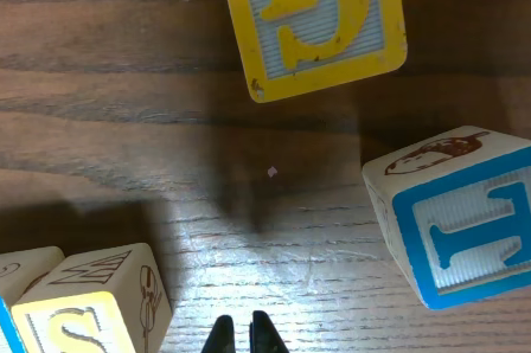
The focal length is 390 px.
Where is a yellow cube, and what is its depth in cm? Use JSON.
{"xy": [321, 42], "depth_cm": 7.1}
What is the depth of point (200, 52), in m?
0.10
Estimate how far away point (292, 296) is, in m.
0.12
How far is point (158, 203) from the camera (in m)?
0.12
